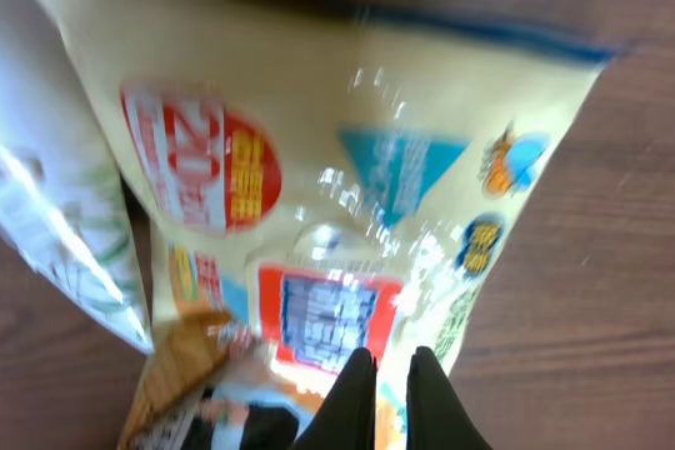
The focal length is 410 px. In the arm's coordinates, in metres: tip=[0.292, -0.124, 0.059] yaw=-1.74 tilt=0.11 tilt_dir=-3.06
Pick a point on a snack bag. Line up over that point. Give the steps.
Snack bag: at (54, 206)
Going straight down, the gripper lands at: (378, 216)
Offset right in the image: about -0.078 m
Offset up in the image: about 0.031 m
Image right, in the arm's axes = (cos(yaw), sin(yaw)) = (cos(-1.74), sin(-1.74)) = (-0.168, -0.986)
Image up, in the arm's axes = (-sin(yaw), cos(yaw)) = (0.986, -0.168)
Move = offset right * image right + offset up * image up = -0.078 * (-0.168, -0.986) + 0.031 * (0.986, -0.168) = (0.044, 0.072) m
New position = tip + move = (0.292, -0.124) + (0.044, 0.072) = (0.336, -0.052) m
Distance to move = sqrt(0.044^2 + 0.072^2) = 0.084 m
Lined up before moving (within 0.02 m)? 0.084 >= 0.02, so no
